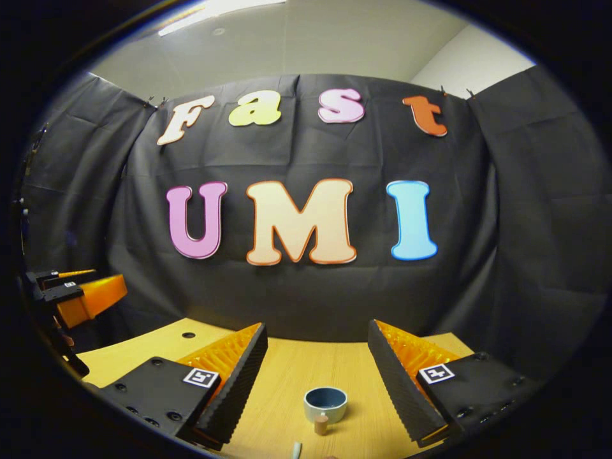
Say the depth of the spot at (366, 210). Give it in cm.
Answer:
64.1 cm
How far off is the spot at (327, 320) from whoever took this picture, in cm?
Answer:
61.9 cm
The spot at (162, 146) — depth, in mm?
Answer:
659 mm
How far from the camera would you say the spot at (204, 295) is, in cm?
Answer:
65.6 cm
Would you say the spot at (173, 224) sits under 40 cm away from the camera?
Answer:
No
